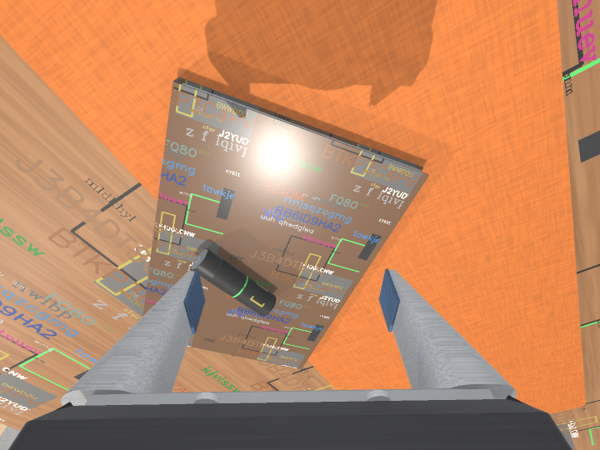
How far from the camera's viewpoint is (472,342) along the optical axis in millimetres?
306

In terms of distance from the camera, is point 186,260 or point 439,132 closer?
point 439,132

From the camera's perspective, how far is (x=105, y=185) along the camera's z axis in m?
0.209

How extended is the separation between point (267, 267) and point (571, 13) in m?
0.222

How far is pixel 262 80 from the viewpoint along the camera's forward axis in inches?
6.72

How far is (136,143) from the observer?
190 mm

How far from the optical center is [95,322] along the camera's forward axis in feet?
0.950

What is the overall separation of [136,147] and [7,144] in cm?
8.0

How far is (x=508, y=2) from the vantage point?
0.151 metres

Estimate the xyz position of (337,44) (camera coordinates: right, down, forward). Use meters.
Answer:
(0.019, -0.092, 0.161)

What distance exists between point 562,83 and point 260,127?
16.7 cm

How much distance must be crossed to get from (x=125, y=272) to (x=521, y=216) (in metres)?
0.302

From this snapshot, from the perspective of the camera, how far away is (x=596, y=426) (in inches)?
16.34

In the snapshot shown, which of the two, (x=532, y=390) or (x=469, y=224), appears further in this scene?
(x=532, y=390)

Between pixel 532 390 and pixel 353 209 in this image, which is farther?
pixel 532 390

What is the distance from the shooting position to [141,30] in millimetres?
157

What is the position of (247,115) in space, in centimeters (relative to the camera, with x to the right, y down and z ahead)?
(-2.8, -5.9, 17.0)
